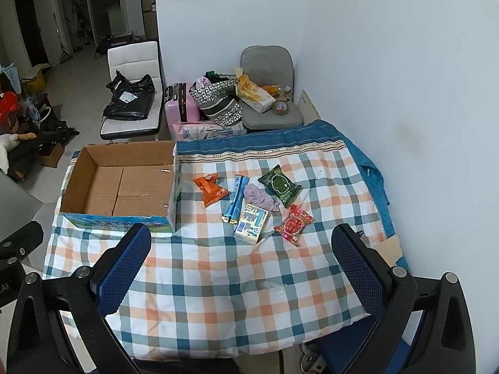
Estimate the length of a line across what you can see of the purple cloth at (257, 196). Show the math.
Real size ≈ 12.1 cm
Edges: (244, 189), (278, 209)
Size in pixels = √((278 - 244)² + (209 - 189)²) = 39 px
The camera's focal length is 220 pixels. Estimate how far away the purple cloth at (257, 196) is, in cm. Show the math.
Distance from the camera = focal length · real size / size in pixels = 220 · 12.1 / 39 = 68.3 cm
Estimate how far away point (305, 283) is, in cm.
49.1
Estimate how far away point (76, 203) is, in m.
0.53
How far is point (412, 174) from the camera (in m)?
0.54
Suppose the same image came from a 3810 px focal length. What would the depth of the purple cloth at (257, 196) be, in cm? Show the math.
Distance from the camera = focal length · real size / size in pixels = 3810 · 12.1 / 39 = 1182.1 cm
